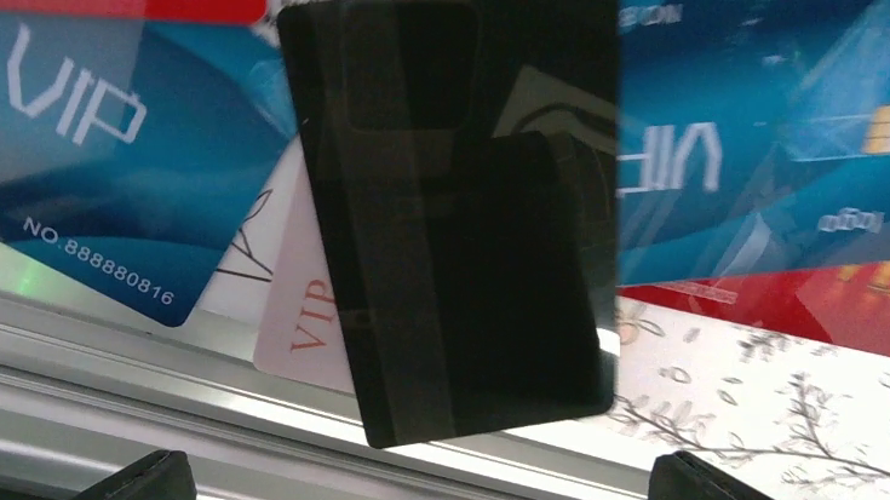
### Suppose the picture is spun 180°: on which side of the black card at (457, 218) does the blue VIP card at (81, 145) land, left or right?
right

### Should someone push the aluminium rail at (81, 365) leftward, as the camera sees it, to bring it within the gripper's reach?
no

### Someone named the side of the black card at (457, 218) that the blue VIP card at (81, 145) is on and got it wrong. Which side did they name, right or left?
right

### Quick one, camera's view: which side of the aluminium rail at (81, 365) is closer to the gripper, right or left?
right

